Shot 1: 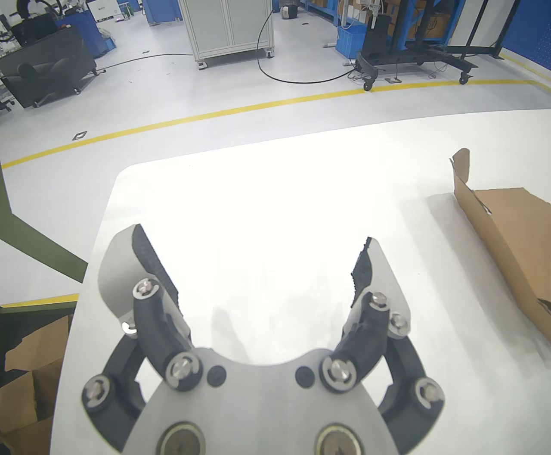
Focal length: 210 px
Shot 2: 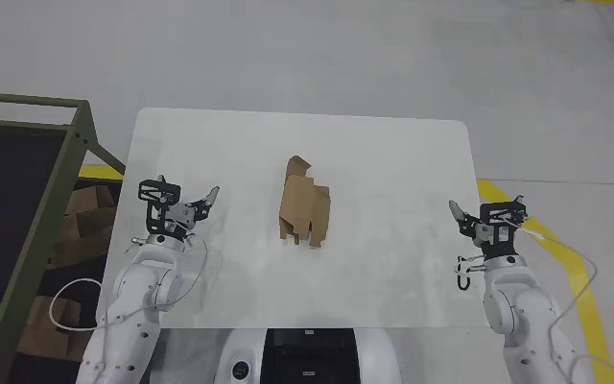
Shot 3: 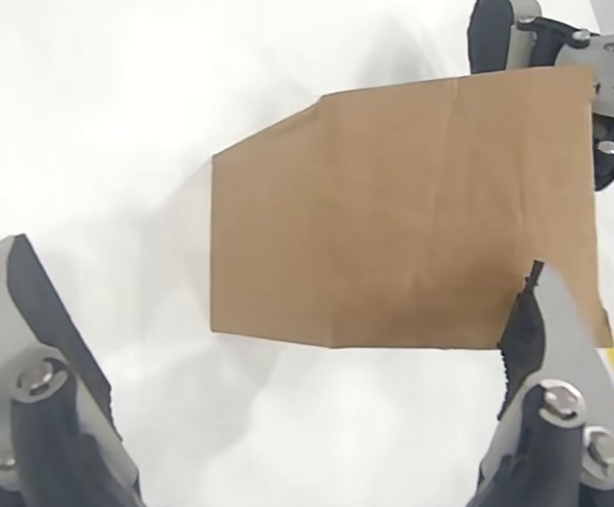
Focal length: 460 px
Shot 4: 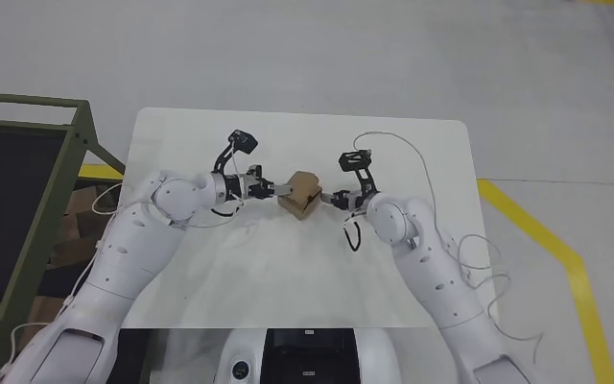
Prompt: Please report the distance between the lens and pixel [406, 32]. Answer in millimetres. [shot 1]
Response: 1746

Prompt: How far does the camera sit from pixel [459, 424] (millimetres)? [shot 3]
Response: 303

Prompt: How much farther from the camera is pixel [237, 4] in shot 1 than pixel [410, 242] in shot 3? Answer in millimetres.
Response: 1949

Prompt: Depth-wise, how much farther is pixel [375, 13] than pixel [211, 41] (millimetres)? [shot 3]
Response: 72

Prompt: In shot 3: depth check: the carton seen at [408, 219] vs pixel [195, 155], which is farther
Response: pixel [195, 155]

